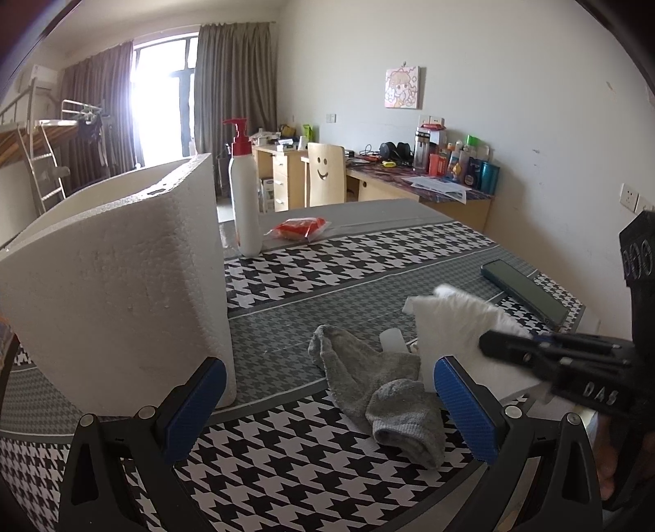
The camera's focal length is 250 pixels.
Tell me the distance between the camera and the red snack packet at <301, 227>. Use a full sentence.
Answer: The distance between the lens and the red snack packet at <301, 227> is 390 millimetres.
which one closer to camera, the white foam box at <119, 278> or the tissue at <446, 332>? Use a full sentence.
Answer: The white foam box at <119, 278> and the tissue at <446, 332> differ in depth, and the closer of them is the white foam box.
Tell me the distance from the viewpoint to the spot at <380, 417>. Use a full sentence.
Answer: Judging by eye, the spot at <380, 417> is 154 millimetres from the camera.
